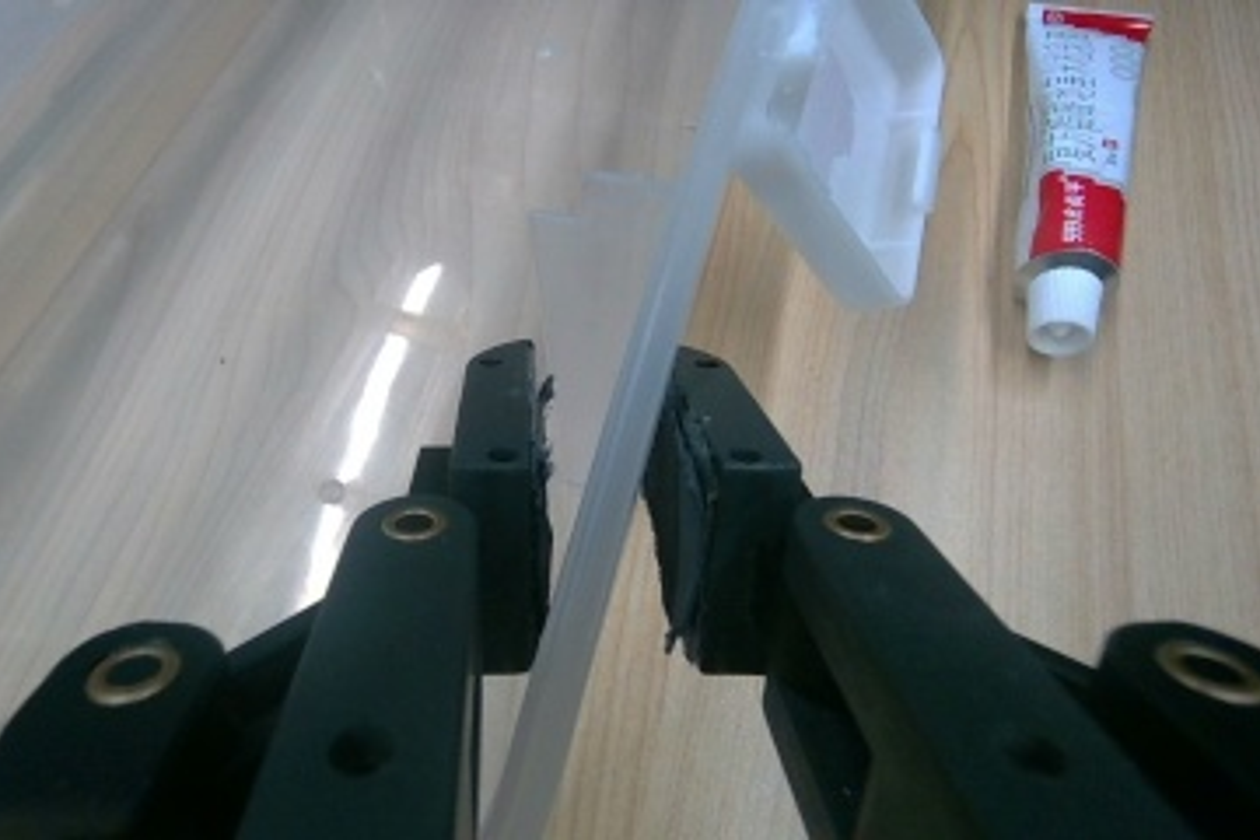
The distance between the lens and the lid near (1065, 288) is 17.6 centimeters.
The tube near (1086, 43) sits 21.8 centimeters from the camera.
